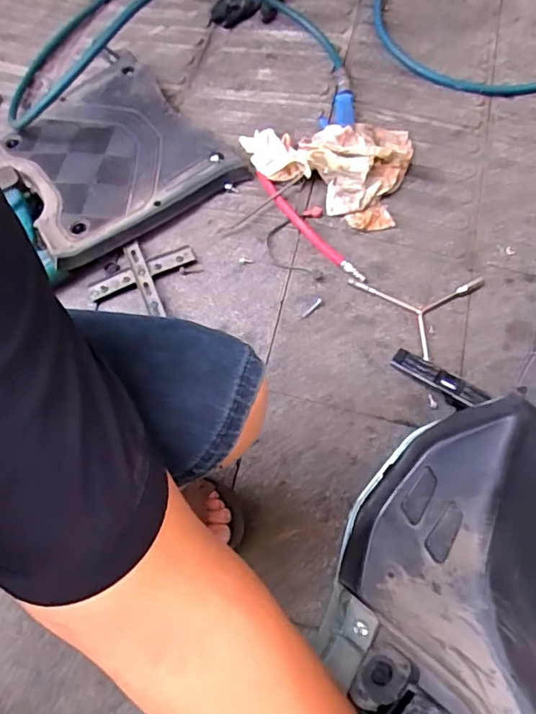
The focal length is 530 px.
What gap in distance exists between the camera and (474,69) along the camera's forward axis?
3.517 feet

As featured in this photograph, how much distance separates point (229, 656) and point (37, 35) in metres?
1.312

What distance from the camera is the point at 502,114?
1016mm

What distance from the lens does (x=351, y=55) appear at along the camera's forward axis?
1.048 m

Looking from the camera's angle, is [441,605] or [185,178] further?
[185,178]

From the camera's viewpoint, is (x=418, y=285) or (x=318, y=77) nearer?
(x=418, y=285)

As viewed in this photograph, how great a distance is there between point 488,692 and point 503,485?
132mm

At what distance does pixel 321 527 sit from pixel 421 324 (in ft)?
1.172

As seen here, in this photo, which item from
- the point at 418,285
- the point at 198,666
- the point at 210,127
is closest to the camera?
the point at 198,666

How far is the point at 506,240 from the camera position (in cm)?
91.1

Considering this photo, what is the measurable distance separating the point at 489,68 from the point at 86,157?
0.818 m

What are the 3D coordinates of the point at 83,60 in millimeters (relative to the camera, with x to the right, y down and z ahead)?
(-378, -611, 1088)

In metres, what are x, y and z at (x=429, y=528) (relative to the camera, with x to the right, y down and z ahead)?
(0.112, 0.119, 0.367)

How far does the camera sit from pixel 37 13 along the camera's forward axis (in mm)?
1156

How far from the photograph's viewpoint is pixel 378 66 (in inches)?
41.06

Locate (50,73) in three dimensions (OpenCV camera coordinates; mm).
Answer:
(-448, -585, 1092)

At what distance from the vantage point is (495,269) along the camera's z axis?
897mm

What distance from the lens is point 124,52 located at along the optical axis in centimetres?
106.0

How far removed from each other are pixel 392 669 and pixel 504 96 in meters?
1.051

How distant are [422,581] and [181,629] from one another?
197mm

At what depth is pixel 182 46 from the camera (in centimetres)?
107.3

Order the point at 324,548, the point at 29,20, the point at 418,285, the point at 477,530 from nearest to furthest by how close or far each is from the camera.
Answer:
the point at 477,530 < the point at 324,548 < the point at 418,285 < the point at 29,20

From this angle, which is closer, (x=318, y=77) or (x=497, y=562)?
(x=497, y=562)
